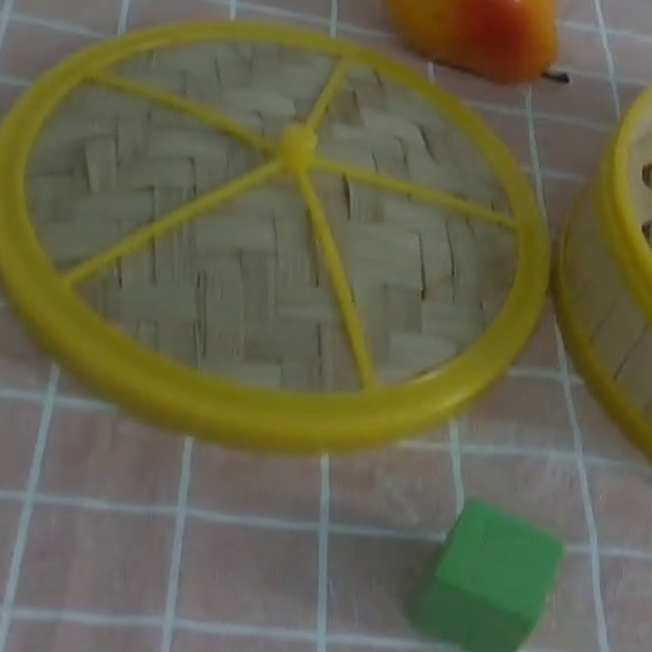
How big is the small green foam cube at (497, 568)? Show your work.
Real size ≈ 4.6 cm
Endpoints: (458, 645), (522, 521)
Apparent size = sqrt((522 - 458)^2 + (645 - 521)^2) = 140 px
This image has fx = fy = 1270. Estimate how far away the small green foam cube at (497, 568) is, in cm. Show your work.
Distance = focal length * real size / apparent size = 1270 * 4.6 / 140 = 41.7 cm
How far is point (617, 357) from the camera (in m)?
0.495
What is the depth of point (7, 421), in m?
0.438
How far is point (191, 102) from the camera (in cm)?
51.4
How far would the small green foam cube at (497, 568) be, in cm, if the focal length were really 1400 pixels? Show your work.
Distance = focal length * real size / apparent size = 1400 * 4.6 / 140 = 46.0 cm
